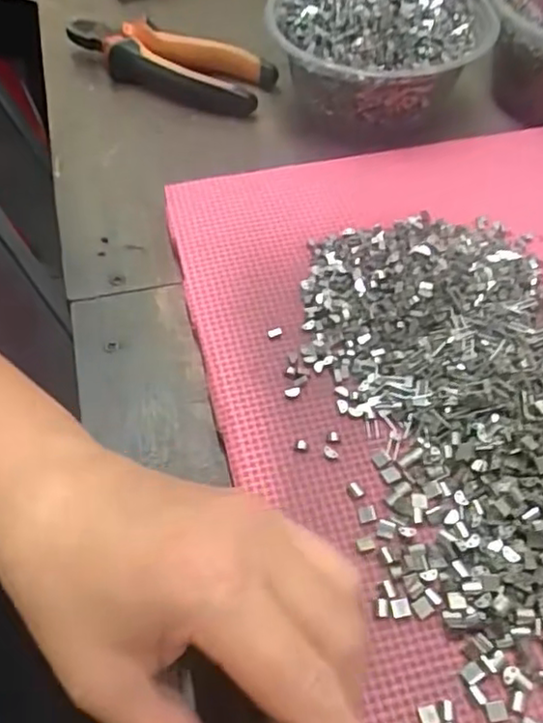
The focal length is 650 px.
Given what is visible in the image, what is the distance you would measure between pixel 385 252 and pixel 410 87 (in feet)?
0.391

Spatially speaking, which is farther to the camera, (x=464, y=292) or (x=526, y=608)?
(x=464, y=292)

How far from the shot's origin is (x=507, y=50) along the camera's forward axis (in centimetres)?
41.7

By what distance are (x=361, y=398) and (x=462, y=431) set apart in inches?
1.73

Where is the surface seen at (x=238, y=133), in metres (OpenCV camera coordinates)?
(-0.022, -0.149, 0.436)

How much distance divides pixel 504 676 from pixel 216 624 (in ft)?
0.370

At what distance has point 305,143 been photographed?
0.425 m

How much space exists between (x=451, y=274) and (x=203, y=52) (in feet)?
0.855

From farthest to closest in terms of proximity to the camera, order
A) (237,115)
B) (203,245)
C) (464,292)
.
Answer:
(237,115), (203,245), (464,292)

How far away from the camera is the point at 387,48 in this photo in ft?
1.227

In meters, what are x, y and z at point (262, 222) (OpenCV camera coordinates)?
(-0.005, -0.075, 0.356)

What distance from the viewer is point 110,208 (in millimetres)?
391

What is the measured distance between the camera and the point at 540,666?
0.727 feet

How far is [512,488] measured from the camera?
248mm

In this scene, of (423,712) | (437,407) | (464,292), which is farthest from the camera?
(464,292)

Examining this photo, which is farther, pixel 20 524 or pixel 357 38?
pixel 357 38

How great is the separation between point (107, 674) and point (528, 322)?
0.741 ft

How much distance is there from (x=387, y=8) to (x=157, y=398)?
0.263m

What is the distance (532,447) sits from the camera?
0.252 meters

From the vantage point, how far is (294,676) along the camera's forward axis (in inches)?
6.53

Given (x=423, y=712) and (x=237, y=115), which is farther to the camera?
(x=237, y=115)

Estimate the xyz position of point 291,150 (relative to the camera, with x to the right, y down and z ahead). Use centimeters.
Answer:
(1.3, -13.6, 42.9)

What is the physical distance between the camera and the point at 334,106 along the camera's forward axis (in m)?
0.394
